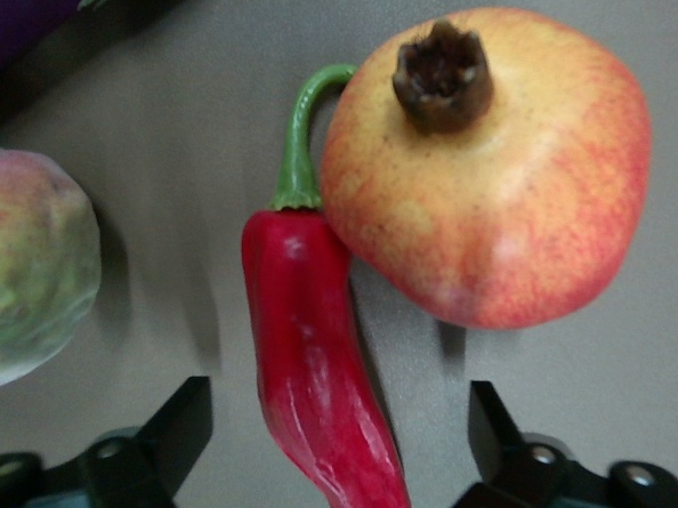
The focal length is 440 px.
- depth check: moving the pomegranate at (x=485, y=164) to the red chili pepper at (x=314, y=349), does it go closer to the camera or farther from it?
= farther
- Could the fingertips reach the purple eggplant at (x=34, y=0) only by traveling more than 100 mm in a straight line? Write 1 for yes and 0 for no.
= 1
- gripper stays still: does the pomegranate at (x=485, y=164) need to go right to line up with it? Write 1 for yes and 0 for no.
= 0
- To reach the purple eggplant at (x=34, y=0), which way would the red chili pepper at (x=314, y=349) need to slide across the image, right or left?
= left
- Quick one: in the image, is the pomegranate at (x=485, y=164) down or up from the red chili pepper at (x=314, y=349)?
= up
